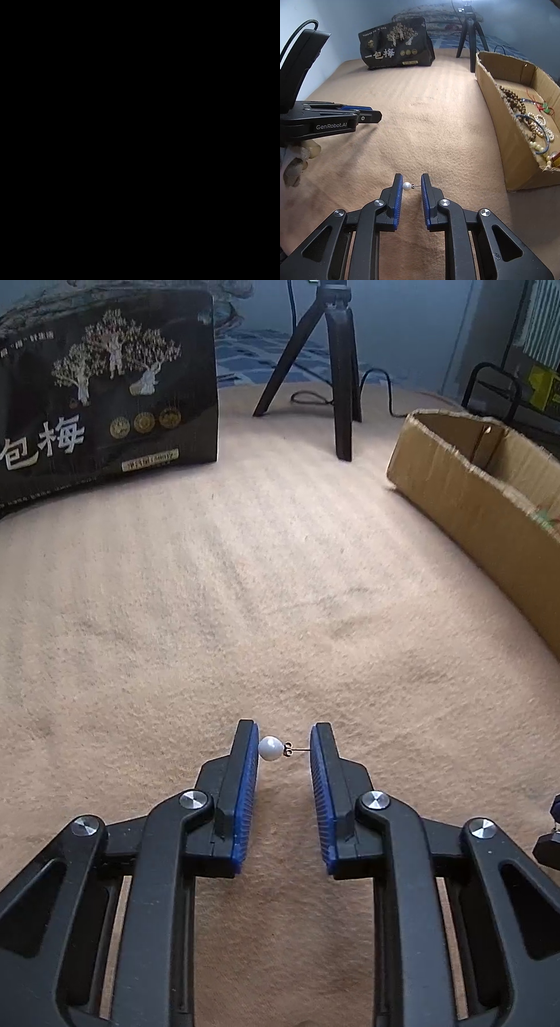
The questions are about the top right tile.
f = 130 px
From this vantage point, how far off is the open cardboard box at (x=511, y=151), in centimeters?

10.6 centimeters

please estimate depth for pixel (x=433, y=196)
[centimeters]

8.6 centimeters

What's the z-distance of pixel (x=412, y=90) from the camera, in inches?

9.9 inches

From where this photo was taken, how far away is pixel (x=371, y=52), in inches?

13.4 inches

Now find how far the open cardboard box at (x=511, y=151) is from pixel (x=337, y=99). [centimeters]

38.1 centimeters

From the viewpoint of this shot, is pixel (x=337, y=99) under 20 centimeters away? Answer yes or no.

no

